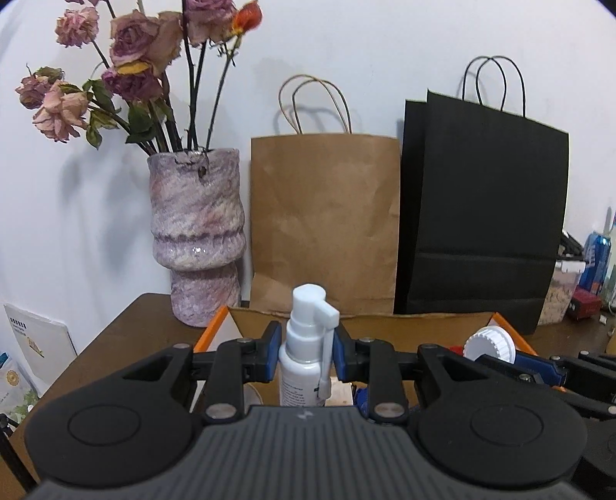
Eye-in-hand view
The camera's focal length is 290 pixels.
(1) What's the depth of the black paper bag seen at [485, 215] in this frame? Answer in m. Number only.
Solution: 0.31
(2) Which sits in front relative to the camera, the mottled pink vase seen at [196, 238] or the white spray bottle seen at [306, 369]?
Solution: white spray bottle
(3) please estimate depth for the brown paper bag seen at [325, 219]
Answer in m. Number only.
Solution: 0.37
(4) how far away is the brown table seen at [116, 339] from the camera in this shot
Answer in m. Number only.
Solution: 0.33
(5) From this vantage point, how far off is point [439, 265]? Answer in m. Number only.
Solution: 0.33
